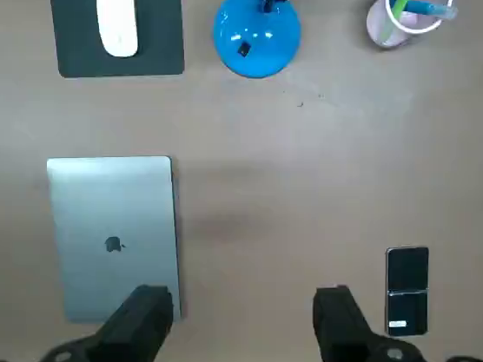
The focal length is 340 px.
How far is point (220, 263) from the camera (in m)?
0.602
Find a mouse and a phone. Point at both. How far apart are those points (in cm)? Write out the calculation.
Mouse: at (117, 18), depth ≈ 51.8 cm
Phone: at (406, 290), depth ≈ 61.1 cm
Difference across the image ≈ 66.5 cm
Depth difference = 61.1 - 51.8 = 9.3 cm
Straight-line distance = √(difference across the image² + depth difference²) = √(66.5² + 9.3²) = 67.1 cm
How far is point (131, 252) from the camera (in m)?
0.596
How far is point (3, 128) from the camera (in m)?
0.565
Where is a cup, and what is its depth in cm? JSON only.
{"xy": [387, 31], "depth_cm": 49.5}
